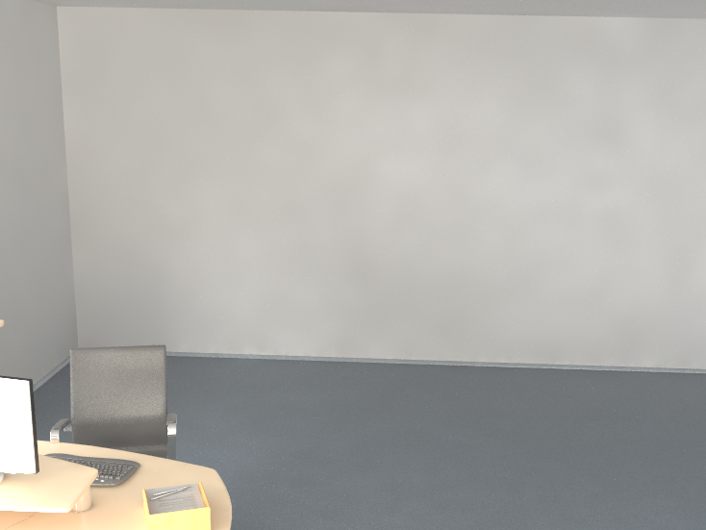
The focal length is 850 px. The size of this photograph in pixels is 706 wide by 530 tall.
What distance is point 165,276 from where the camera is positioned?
7.61 m

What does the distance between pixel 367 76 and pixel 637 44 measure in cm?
221

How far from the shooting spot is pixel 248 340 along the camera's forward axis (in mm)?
7686

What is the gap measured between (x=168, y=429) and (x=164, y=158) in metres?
3.77

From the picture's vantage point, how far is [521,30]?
704 centimetres

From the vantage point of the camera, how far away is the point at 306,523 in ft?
15.6

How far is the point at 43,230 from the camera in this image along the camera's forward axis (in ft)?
22.9

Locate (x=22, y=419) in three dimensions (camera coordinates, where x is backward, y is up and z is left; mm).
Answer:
(-3160, -576, 1227)

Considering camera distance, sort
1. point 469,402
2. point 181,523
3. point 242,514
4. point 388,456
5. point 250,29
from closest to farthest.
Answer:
point 181,523
point 242,514
point 388,456
point 469,402
point 250,29

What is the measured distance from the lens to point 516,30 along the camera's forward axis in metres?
7.04

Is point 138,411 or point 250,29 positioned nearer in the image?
point 138,411

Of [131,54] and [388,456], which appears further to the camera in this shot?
[131,54]

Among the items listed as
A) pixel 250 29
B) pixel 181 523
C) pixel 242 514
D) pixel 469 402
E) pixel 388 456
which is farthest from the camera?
pixel 250 29

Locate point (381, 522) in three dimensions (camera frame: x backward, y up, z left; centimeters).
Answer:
(-477, -146, -16)

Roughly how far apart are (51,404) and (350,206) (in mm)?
2912

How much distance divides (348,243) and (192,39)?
84.1 inches

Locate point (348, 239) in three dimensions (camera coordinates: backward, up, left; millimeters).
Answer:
(-7458, 224, 37)

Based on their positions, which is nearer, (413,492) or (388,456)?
(413,492)

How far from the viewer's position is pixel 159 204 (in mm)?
7482

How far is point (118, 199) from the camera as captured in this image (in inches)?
295

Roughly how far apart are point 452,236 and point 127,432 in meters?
3.78

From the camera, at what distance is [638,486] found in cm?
528

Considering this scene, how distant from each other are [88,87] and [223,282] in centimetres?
200
